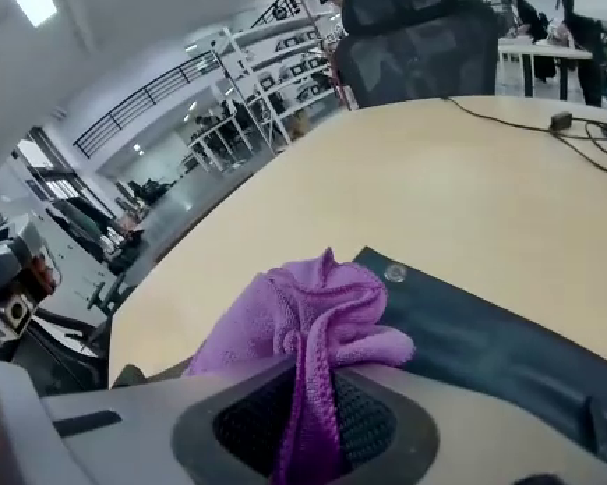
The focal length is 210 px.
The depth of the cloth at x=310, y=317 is 10.7 cm.
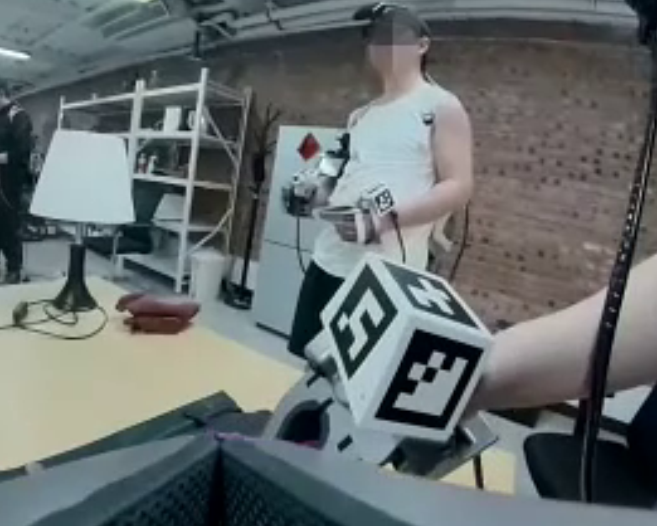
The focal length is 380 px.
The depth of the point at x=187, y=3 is 308.5 cm.
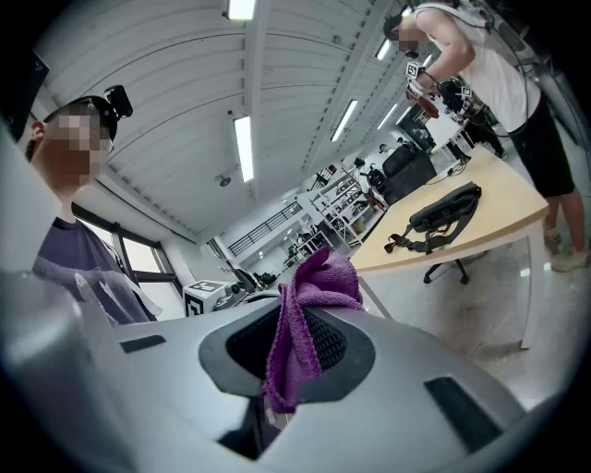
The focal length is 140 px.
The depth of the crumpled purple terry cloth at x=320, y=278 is 11.1 cm.
